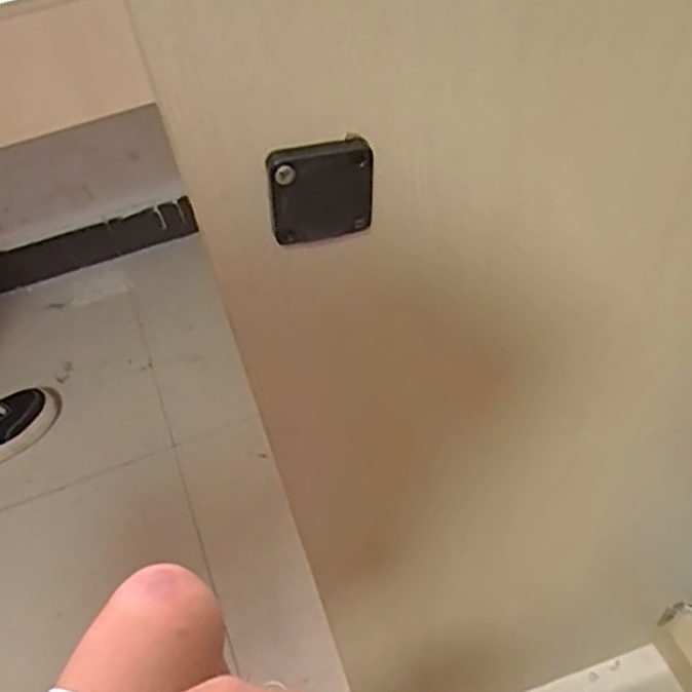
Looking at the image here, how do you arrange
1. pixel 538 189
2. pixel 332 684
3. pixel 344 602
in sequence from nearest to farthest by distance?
pixel 538 189 → pixel 344 602 → pixel 332 684

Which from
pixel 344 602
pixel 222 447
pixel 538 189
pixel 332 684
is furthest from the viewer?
pixel 222 447

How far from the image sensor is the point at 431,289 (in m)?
0.306

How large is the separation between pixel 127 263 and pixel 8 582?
72.6 centimetres

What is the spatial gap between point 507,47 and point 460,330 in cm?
13.3

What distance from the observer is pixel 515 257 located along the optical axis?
306mm

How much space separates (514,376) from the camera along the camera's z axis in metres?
0.375

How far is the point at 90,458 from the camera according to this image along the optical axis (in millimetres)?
1275

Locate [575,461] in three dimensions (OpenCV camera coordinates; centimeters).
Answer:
(15.5, 7.8, 48.0)

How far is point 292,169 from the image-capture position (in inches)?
9.16

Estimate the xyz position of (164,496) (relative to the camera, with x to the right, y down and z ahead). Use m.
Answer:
(-0.313, 0.260, 1.223)

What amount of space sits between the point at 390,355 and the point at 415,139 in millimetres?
112

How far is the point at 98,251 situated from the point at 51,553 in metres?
0.701

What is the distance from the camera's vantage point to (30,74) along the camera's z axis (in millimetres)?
828

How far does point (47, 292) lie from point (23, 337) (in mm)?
129

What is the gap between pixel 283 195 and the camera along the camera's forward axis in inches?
9.44

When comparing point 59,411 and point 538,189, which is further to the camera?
point 59,411

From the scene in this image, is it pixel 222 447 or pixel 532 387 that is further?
pixel 222 447

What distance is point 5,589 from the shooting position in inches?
45.59

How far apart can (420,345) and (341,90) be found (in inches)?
5.34

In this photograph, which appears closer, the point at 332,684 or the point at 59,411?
the point at 332,684

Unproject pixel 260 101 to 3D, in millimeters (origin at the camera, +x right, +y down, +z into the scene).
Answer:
(-27, -77, 223)

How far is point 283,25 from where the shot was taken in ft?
0.686
